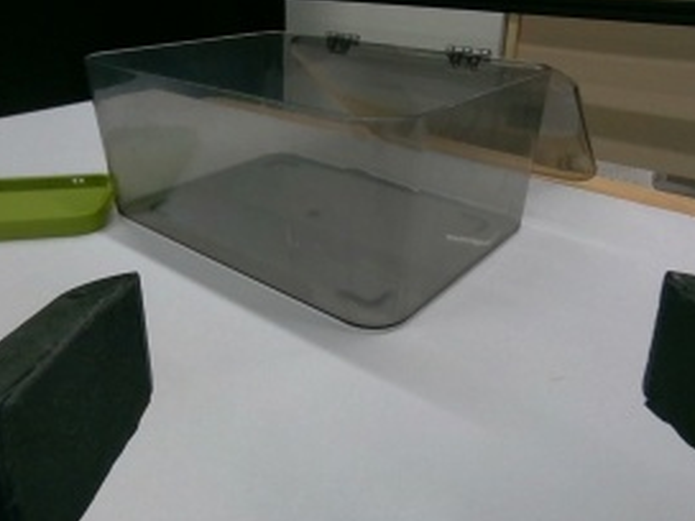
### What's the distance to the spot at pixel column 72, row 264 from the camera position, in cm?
30.6 centimeters

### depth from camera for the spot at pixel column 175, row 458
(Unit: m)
0.190 meters

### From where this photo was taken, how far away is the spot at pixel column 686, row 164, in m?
1.286 meters

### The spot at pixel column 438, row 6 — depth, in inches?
46.0 inches

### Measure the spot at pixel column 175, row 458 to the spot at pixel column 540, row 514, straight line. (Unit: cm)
12.1 centimeters

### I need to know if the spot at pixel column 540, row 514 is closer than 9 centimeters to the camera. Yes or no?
No

